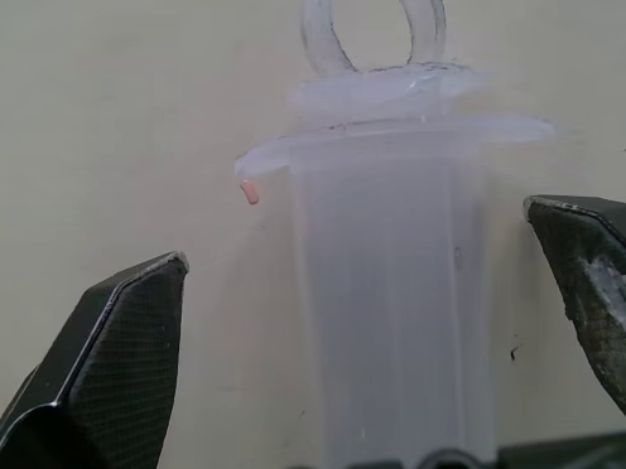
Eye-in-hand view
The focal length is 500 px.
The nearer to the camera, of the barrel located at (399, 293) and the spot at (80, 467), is the spot at (80, 467).
